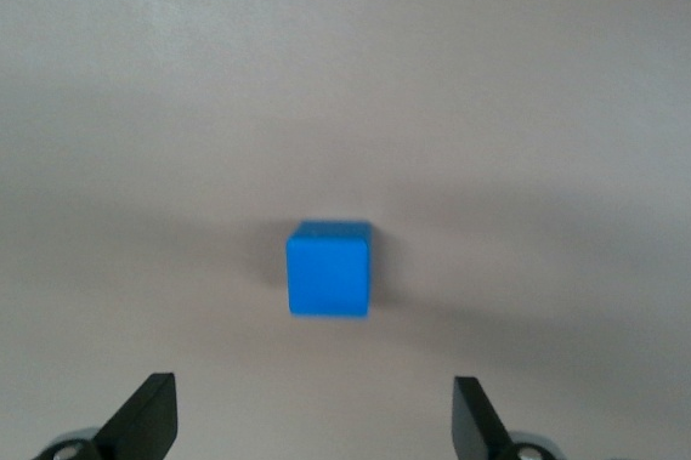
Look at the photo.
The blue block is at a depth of 27.7 centimeters.
